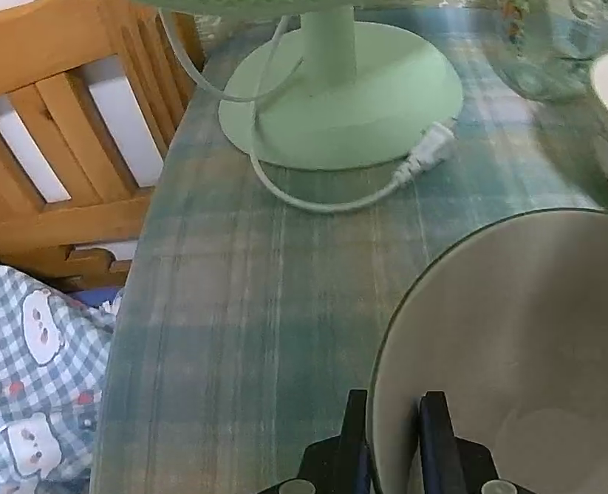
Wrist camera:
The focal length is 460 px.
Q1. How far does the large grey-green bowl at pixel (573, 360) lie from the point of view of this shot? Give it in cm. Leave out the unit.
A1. 12.9

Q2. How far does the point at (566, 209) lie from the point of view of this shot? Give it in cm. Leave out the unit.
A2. 12.1

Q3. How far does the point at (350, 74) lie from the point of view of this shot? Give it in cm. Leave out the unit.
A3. 28.5

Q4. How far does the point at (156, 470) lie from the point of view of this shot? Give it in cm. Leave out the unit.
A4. 17.7

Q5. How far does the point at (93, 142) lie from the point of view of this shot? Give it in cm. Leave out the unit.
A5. 47.5

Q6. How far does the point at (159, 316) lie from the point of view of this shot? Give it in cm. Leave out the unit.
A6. 22.5

